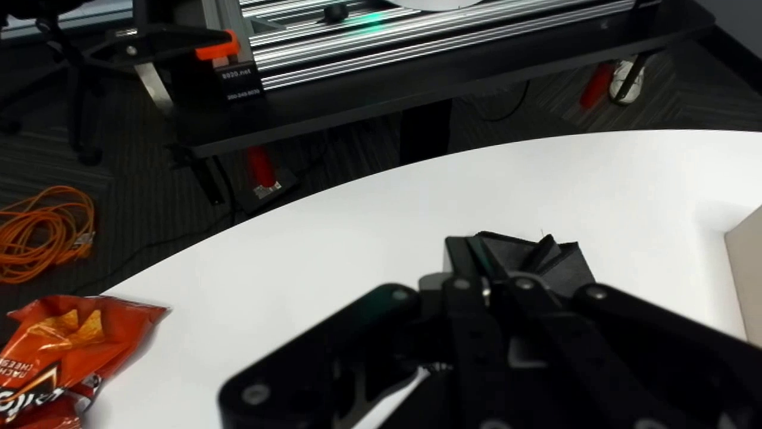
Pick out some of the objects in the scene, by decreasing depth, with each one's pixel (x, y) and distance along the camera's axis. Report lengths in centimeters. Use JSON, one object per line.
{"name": "black office chair", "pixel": [71, 65], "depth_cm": 150.3}
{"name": "orange extension cord", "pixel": [55, 226], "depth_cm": 130.7}
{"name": "black cloth", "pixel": [564, 267], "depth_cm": 38.2}
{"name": "red chip bag", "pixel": [63, 348], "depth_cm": 35.9}

